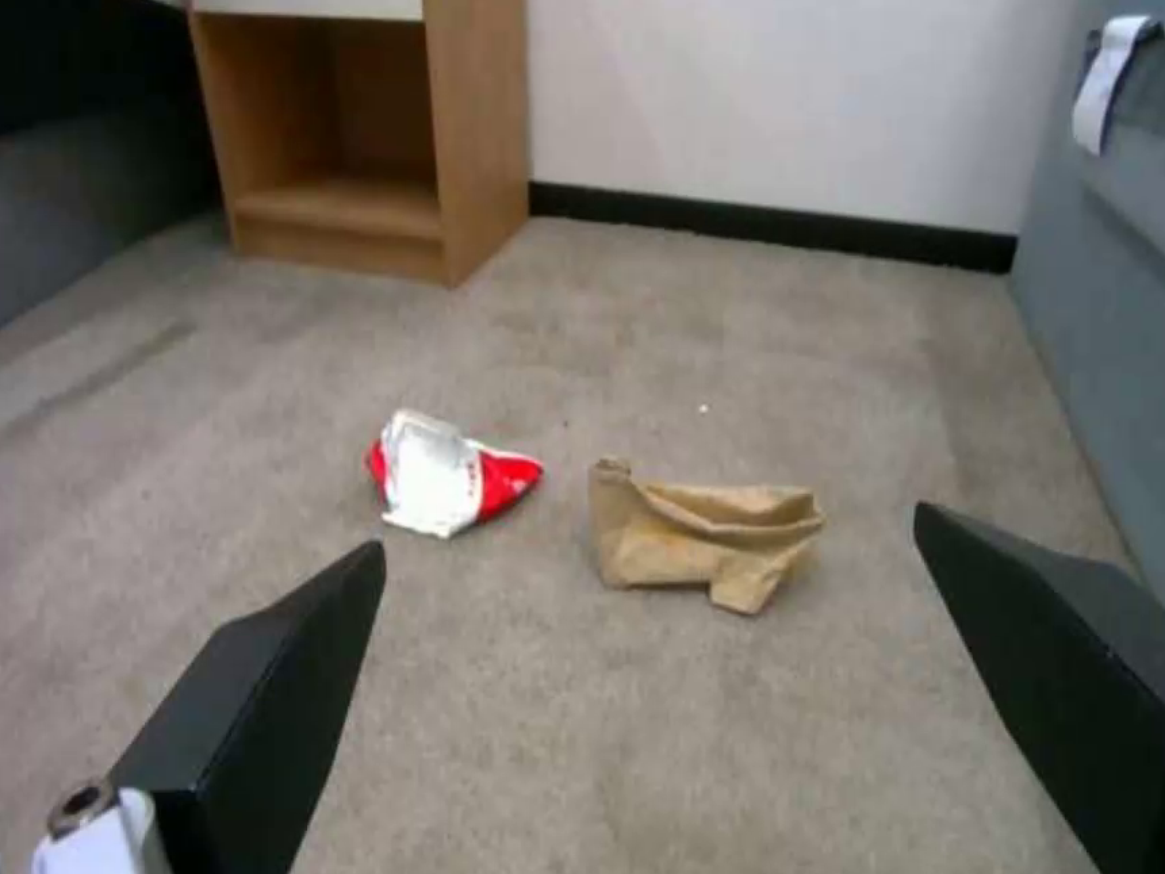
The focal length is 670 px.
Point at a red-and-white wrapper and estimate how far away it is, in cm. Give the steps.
Position in the image: (443, 474)
Opposite edges: (370, 453), (508, 509)
Apparent size = √((508 - 370)² + (509 - 453)²) = 149 px
Actual size ≈ 13.5 cm
Distance = focal length · actual size / apparent size = 670 · 13.5 / 149 = 60.7 cm
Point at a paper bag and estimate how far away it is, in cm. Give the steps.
Position in the image: (700, 535)
Opposite edges: (590, 523), (805, 555)
Apparent size = √((805 - 590)² + (555 - 523)²) = 217 px
Actual size ≈ 17.0 cm
Distance = focal length · actual size / apparent size = 670 · 17.0 / 217 = 52.5 cm
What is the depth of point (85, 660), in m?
0.48
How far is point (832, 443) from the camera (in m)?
0.70
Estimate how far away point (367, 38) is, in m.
1.19
